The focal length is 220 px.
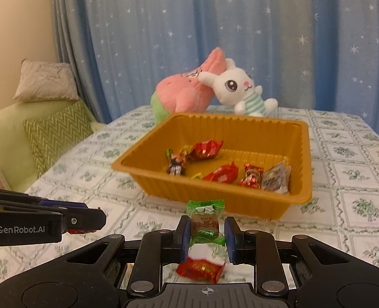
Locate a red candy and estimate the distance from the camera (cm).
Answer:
(202, 266), 20.2 cm

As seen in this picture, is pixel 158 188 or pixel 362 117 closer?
pixel 158 188

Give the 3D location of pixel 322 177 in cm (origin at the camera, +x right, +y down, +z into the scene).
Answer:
(22.0, 3.6, 32.2)

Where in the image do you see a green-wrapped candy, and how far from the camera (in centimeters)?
[206, 220], 13.7 centimeters

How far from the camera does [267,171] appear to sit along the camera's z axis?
1.062 feet

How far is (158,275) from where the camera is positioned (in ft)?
0.201

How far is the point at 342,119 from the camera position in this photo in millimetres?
535

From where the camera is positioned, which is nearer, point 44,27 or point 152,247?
point 152,247

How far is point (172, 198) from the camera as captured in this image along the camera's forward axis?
0.325 meters

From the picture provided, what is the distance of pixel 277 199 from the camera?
21.6cm

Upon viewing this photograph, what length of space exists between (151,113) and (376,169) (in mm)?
655

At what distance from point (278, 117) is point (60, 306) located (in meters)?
0.622

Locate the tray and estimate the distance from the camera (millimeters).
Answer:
[238, 198], 253 millimeters

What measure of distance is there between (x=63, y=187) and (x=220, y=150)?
325mm

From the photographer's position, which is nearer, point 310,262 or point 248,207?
point 310,262

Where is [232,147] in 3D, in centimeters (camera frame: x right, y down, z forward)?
(8.1, -1.3, 42.6)

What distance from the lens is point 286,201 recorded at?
0.696 feet

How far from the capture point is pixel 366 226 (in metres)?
0.217

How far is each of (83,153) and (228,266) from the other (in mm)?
444

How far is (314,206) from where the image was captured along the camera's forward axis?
27.3cm
